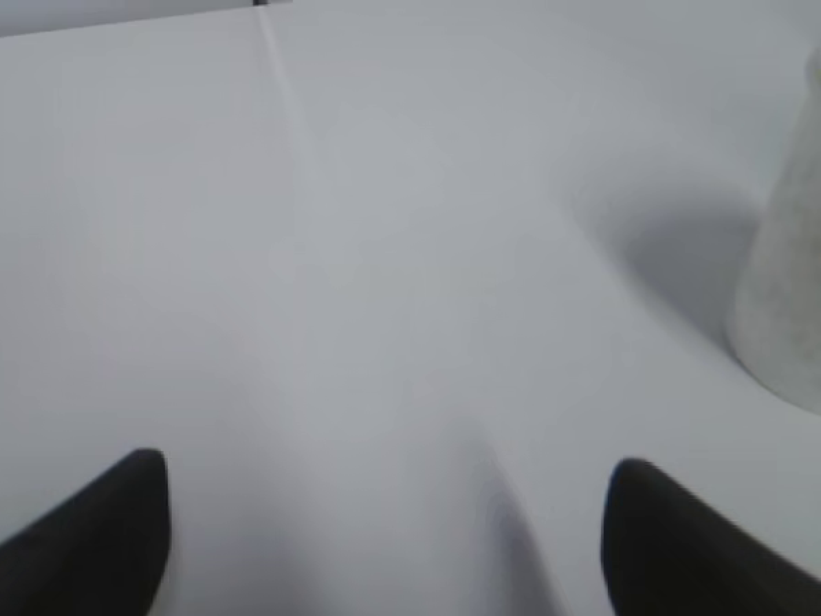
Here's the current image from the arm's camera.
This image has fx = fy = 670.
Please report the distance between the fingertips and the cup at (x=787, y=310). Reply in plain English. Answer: Roughly 116 mm.
